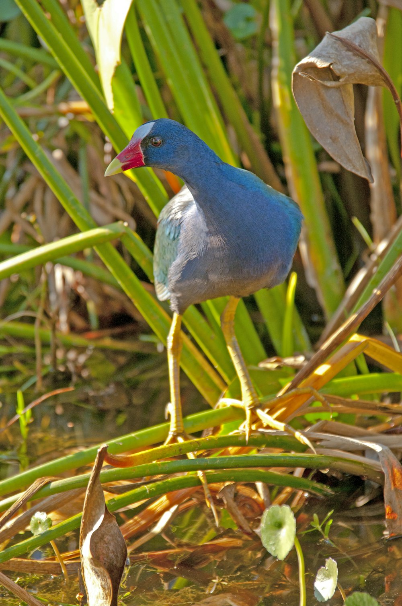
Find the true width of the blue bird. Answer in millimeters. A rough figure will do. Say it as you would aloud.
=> one hundred two millimetres
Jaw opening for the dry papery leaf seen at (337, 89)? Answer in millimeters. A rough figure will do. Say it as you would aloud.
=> sixty-eight millimetres
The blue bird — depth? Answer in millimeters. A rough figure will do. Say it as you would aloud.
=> six hundred seventy-two millimetres
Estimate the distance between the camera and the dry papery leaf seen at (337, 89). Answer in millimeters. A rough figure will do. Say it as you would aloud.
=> six hundred sixty-nine millimetres
